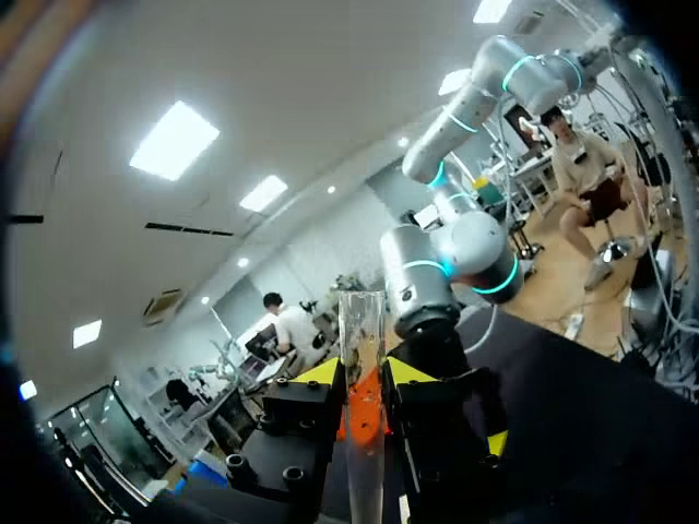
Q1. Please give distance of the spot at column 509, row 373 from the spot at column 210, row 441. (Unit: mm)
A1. 4836 mm

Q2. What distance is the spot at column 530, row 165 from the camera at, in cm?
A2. 231.6 cm

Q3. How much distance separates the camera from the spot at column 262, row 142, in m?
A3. 1.949 m

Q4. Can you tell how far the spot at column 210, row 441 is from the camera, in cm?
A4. 272.1 cm

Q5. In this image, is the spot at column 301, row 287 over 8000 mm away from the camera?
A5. no

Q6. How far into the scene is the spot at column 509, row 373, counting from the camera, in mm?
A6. 359 mm

